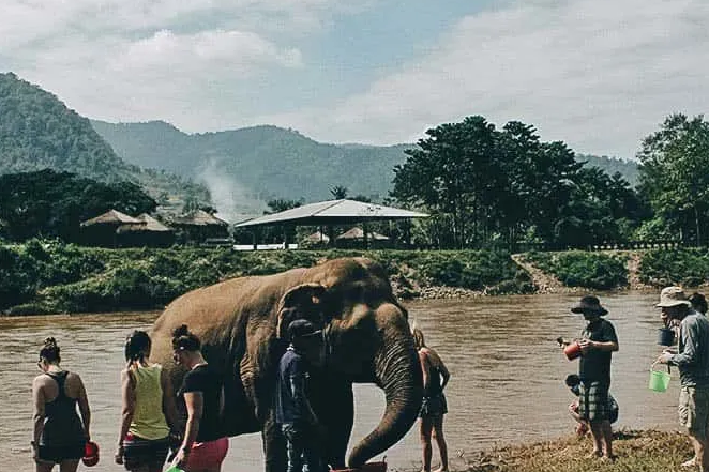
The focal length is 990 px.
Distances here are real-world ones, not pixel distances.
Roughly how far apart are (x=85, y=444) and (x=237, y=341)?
86.8 inches

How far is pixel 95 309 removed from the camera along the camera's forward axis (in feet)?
171

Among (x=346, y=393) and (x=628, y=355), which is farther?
(x=628, y=355)

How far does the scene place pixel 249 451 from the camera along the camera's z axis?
14809 millimetres

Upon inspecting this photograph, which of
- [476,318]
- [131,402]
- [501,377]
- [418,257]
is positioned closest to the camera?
[131,402]

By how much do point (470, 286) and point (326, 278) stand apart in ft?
166

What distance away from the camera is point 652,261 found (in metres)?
67.5

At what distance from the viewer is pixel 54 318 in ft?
159

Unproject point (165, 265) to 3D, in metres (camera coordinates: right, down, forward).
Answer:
(-10.80, 1.76, 57.76)

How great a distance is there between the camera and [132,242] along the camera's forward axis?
73.1 meters

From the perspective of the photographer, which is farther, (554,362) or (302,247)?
(302,247)

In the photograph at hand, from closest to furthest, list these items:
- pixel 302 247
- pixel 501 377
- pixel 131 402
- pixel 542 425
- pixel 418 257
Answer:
pixel 131 402 < pixel 542 425 < pixel 501 377 < pixel 418 257 < pixel 302 247

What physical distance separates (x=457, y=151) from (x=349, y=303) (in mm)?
69950

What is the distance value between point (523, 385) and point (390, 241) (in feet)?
187

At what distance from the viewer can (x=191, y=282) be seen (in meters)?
56.2

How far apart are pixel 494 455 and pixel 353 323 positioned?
379cm

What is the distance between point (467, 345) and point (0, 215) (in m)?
54.0

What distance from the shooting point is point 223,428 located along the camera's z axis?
8519 millimetres

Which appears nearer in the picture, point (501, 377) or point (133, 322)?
point (501, 377)

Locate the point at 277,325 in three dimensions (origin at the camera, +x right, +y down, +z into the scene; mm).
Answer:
(-802, 953, 10492)

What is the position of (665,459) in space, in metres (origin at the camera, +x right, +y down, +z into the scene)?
(3.49, 2.52, 10.80)

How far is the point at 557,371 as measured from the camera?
23727 mm

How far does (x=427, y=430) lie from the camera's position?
11530mm
